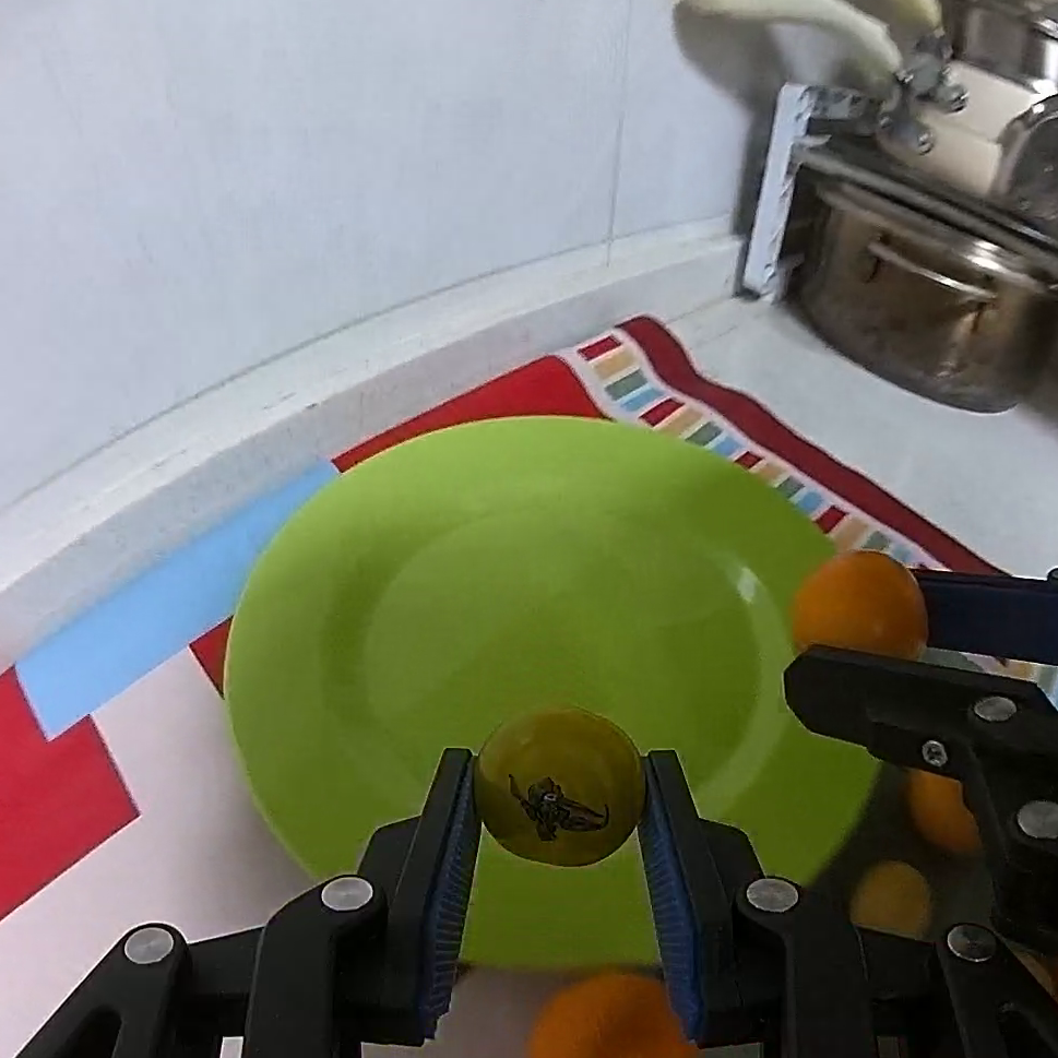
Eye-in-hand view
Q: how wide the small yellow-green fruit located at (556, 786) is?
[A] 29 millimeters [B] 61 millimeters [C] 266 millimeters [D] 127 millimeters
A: [A]
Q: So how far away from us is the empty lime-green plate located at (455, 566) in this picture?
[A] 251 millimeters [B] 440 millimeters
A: [A]
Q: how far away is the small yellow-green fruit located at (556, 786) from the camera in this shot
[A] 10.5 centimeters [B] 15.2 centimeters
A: [A]
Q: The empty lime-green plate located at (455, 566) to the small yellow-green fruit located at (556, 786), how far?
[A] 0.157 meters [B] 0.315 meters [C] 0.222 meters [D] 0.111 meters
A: [A]
